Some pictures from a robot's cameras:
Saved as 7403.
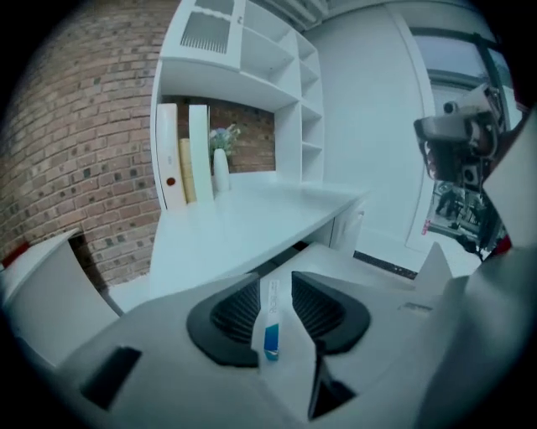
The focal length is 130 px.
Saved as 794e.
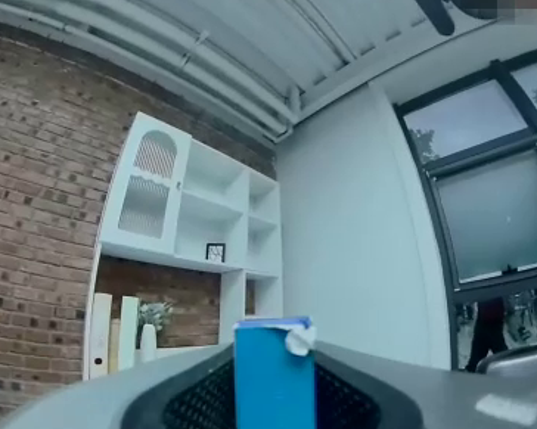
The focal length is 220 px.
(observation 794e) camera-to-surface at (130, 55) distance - 1.182 m.
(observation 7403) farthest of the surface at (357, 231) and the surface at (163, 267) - The surface at (357, 231).
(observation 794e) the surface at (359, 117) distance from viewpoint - 1.665 m.
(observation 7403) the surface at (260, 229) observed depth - 0.219 m.
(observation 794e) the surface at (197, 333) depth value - 1.147 m.
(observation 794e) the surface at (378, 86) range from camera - 1.587 m.
